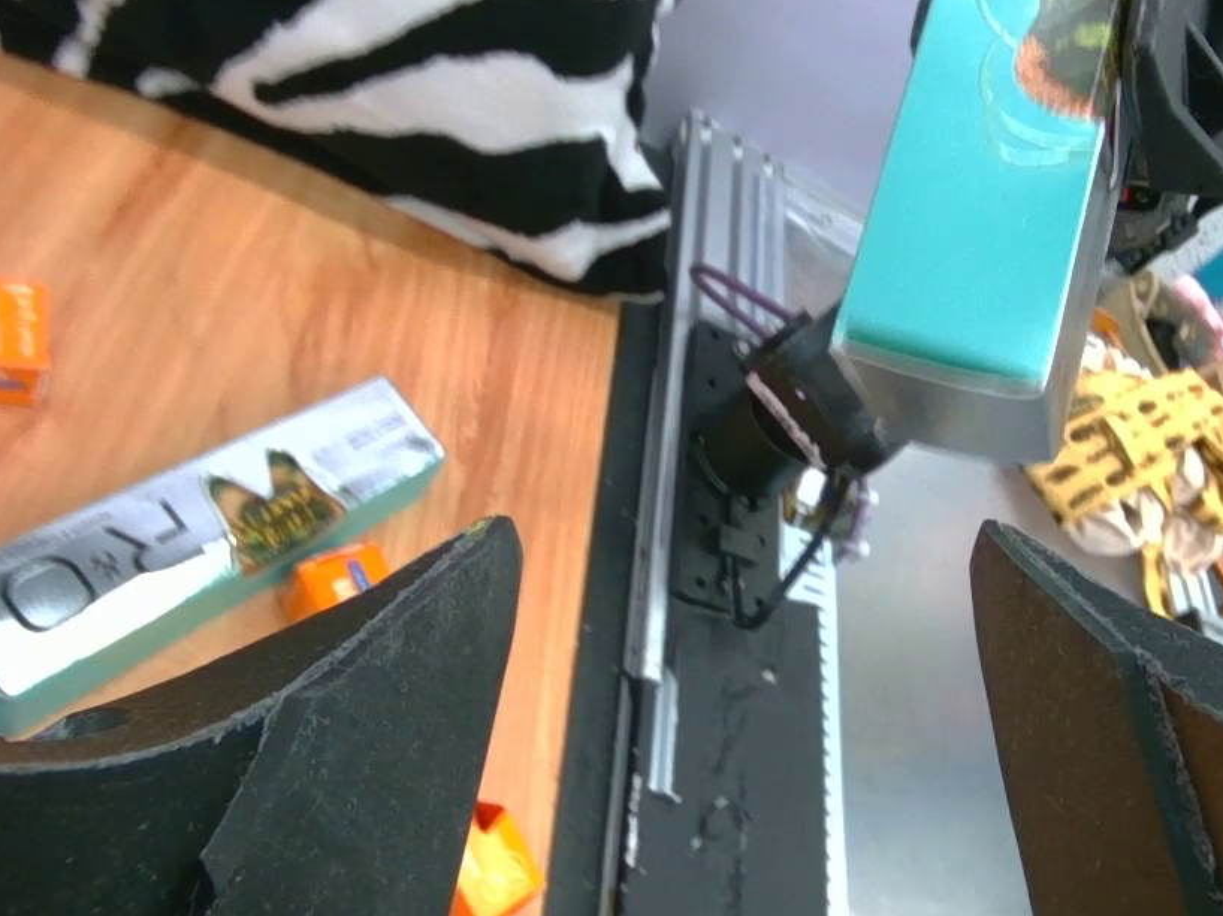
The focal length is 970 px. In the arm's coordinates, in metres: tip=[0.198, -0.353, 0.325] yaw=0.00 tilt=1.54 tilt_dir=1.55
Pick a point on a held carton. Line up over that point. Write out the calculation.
Held carton: pixel (992, 169)
Going straight down, the gripper lands at: (274, 905)
Gap right in the image ≈ 0.031 m
Gap up in the image ≈ 0.075 m
Image right, in the arm's axes = (cos(yaw), sin(yaw)) = (cos(0.00), sin(0.00)) = (1.000, 0.000)
Image up, in the arm's axes = (-sin(yaw), cos(yaw)) = (0.000, 1.000)
Move = gap right × image right + gap up × image up = 0.031 × (1.000, 0.000) + 0.075 × (0.000, 1.000) = (0.031, 0.075) m
Goal = tip + move = (0.198, -0.353) + (0.031, 0.075) = (0.229, -0.278) m
Distance to move = √(0.031² + 0.075²) = 0.081 m
Lined up to begin with (within 0.02 m)? 0.081 ≥ 0.02, so no
